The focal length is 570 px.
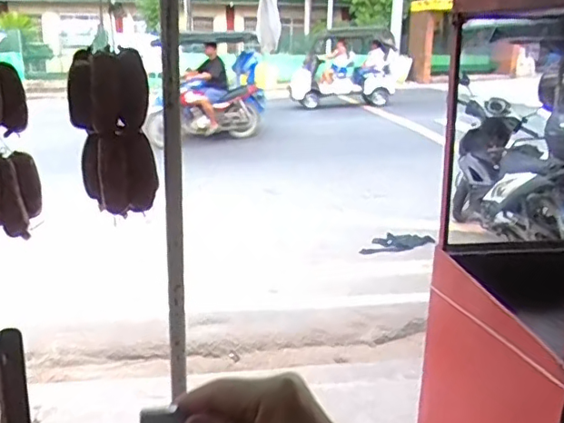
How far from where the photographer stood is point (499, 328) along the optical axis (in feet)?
3.926

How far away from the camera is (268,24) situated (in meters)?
1.475

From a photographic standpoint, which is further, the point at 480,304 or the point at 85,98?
the point at 480,304

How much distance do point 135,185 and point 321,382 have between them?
2.127 metres

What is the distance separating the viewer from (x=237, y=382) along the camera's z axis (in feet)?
1.150

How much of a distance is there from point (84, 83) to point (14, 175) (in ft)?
0.425

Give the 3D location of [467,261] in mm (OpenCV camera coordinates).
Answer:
(493, 134, 1537)

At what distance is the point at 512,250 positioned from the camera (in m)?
1.509

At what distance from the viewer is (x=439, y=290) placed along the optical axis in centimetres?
148.9

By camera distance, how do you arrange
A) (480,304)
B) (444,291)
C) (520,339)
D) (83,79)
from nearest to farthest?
(83,79)
(520,339)
(480,304)
(444,291)

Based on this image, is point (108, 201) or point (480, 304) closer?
point (108, 201)

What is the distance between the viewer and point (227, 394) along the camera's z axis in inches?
13.72

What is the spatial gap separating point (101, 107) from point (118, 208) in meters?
0.106

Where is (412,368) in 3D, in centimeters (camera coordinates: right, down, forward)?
(63.7, 76.5, 280.8)

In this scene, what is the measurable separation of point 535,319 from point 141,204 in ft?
3.689

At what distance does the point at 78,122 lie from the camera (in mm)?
586

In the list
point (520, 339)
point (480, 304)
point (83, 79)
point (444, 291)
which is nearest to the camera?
point (83, 79)

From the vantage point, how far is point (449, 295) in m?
1.434

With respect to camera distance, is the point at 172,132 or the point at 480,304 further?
the point at 480,304

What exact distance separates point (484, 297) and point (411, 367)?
5.563 ft

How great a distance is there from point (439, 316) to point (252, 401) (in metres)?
1.259

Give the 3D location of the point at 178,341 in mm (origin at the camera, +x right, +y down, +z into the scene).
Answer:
(-126, 158, 691)

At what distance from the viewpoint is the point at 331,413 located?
2.477 m
